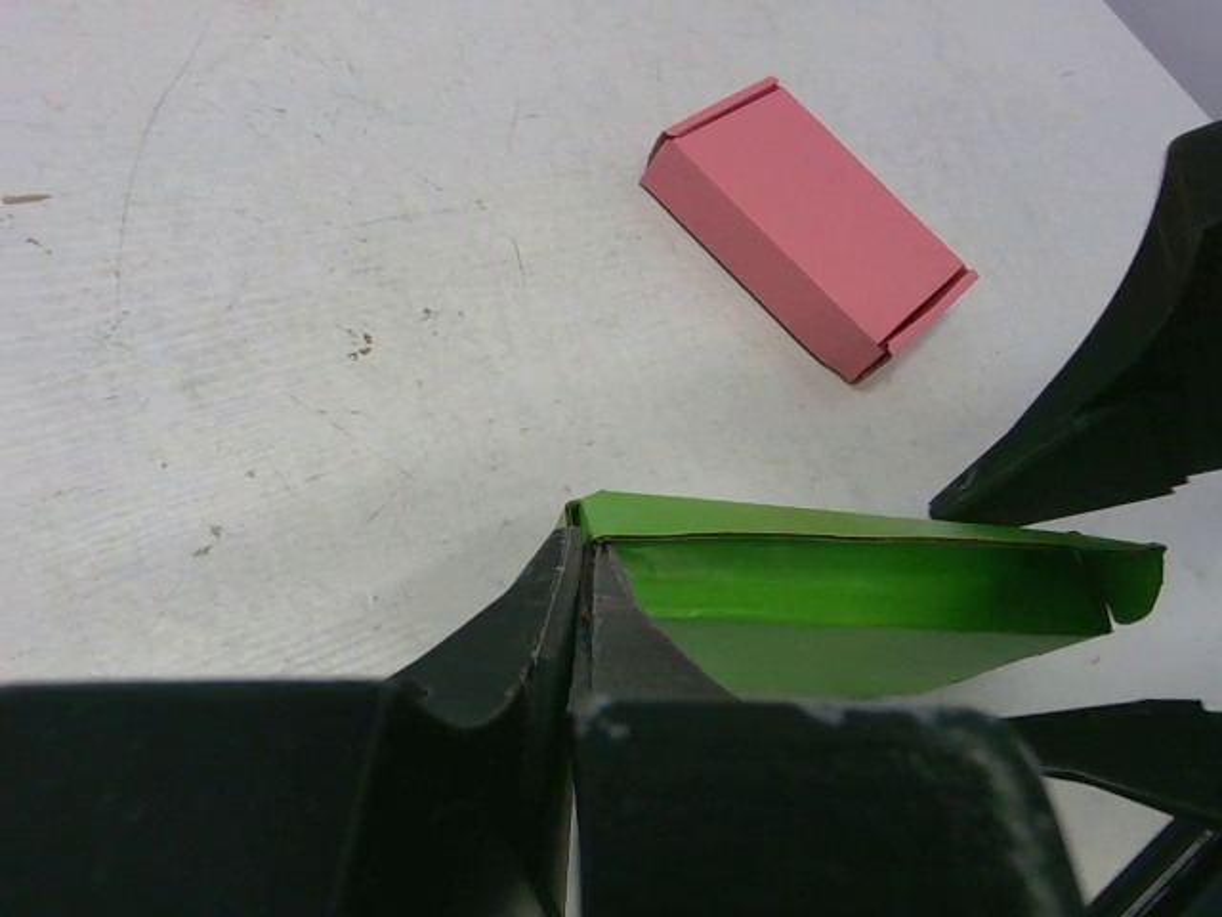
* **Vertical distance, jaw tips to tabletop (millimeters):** 84
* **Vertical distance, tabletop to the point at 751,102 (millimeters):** 22
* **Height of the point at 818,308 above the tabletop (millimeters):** 17
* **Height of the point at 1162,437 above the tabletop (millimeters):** 128
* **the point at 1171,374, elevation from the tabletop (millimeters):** 141
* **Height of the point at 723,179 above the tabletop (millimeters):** 24
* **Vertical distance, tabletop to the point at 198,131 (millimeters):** 0
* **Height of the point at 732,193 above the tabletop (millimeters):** 24
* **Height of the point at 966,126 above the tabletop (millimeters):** 0
